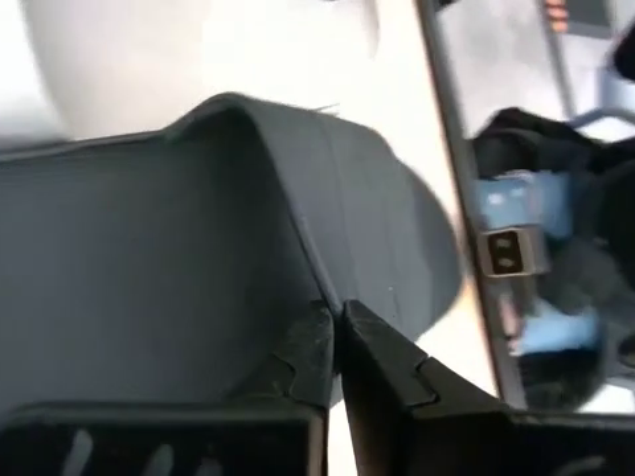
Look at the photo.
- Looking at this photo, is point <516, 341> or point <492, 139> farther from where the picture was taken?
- Point <492, 139>.
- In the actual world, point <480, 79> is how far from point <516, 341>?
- 68.9 inches.
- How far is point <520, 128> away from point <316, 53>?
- 29.7 inches.
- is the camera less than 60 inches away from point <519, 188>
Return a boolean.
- True
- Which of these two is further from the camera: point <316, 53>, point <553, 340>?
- Point <553, 340>.
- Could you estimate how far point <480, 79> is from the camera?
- 75.1 inches.
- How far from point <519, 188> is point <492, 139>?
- 5.2 inches.
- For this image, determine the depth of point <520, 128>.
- 38.5 inches.
